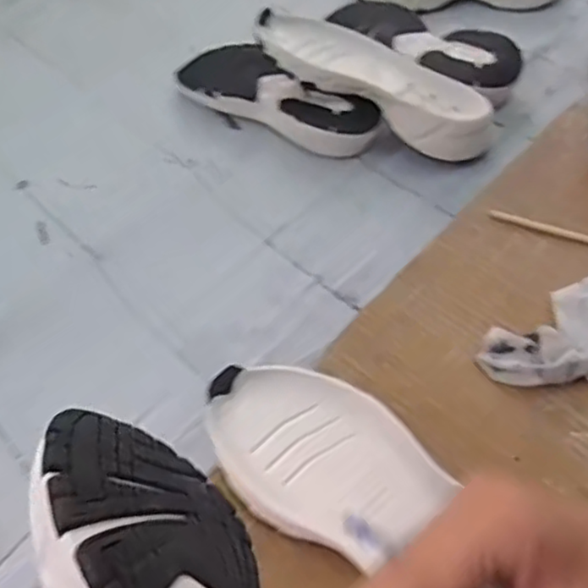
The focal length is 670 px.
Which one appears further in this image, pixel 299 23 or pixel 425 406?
pixel 299 23

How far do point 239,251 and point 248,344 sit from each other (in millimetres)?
99

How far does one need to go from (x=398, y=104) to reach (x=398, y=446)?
0.33 metres

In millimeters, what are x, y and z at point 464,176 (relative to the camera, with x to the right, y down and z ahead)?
(158, -109, 608)

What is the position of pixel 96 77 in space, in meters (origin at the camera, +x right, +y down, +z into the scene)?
(-0.231, -0.255, 0.792)

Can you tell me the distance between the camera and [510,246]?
0.52m

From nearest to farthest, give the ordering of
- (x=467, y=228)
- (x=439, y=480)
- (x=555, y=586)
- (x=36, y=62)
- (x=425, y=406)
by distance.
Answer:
(x=555, y=586)
(x=439, y=480)
(x=425, y=406)
(x=467, y=228)
(x=36, y=62)

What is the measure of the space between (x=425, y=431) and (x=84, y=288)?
0.33 metres

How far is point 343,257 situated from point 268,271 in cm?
6.5

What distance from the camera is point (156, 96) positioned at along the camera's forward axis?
74.7cm

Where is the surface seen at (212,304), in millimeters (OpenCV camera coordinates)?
(-67, 8, 565)

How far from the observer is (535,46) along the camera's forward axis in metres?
0.75

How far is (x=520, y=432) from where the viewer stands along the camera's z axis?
1.410 ft

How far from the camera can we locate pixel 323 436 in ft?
1.40

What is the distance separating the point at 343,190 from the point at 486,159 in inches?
5.61

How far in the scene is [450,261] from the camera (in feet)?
1.69

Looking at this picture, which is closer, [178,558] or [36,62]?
[178,558]

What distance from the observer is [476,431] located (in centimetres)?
43.6

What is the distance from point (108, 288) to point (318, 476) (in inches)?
11.04

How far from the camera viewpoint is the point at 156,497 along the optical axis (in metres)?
0.29

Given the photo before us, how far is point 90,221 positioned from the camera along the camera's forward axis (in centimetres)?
64.8

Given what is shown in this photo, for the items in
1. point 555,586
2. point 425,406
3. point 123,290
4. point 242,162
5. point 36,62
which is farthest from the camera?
point 36,62

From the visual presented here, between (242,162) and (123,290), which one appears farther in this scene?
(242,162)
